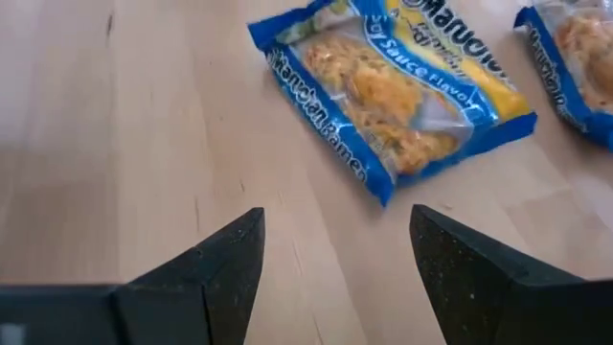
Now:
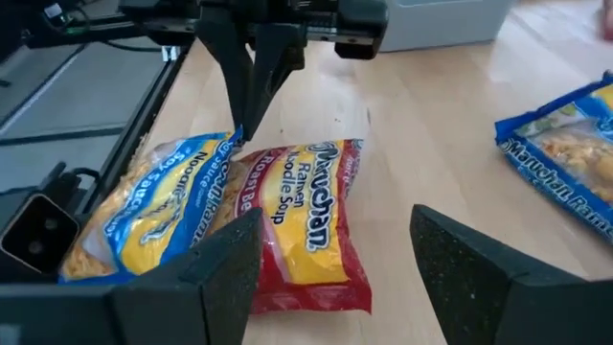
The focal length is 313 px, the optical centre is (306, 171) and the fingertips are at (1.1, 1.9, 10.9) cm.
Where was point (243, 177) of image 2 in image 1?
out of view
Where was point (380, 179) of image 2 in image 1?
[98, 118]
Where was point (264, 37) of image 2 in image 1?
out of view
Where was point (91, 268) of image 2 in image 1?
out of view
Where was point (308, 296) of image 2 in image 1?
out of view
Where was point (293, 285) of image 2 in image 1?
out of view
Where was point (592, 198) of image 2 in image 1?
[343, 123]
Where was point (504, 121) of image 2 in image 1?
[260, 23]
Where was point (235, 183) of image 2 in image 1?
out of view
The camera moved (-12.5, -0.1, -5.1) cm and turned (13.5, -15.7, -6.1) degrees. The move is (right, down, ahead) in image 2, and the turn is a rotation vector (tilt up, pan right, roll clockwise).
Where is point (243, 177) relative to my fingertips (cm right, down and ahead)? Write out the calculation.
In image 1: out of view, so can't triangulate
Depth ≈ 21.2 cm
Right of the camera = (x - centre x) * depth / focal length = (243 - 306) * 21.2 / 313 = -4.3 cm
Down from the camera = (y - centre y) * depth / focal length = (177 - 171) * 21.2 / 313 = 0.4 cm
From the fingertips = (right, down, depth) - fingertips = (-4.3, 0.4, 21.2) - (1.1, 1.9, 10.9) = (-5.4, -1.5, 10.3) cm
Is that point where the fingertips would close? no
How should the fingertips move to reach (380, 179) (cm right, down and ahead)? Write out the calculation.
In image 1: (98, 118)
Lens distortion: small
Corrected for the turn = (98, 118) rotated by (-13.5, 15.7, 6.1) degrees = (209, 180)
Parallax in x = 209 - 380 = -171 px
Pixels from centre = 209 - 306 = -97 px
Depth = (focal length * move right - pixels from centre * move ahead) / parallax = (313 * (-12.5) - (-97) * (-5.1)) / (-171) = (-3912.5 - 494.7) / (-171) = -4407.2 / (-171) = 25.8 cm
Right of the camera = (x - centre x) * depth / focal length = (380 - 306) * 25.8 / 313 = 6.1 cm
Down from the camera = (y - centre y) * depth / focal length = (179 - 171) * 25.8 / 313 = 0.7 cm
From the fingertips = (right, down, depth) - fingertips = (6.1, 0.7, 25.8) - (1.1, 1.9, 10.9) = (5.0, -1.2, 14.9) cm
Is that point where the fingertips would close? no
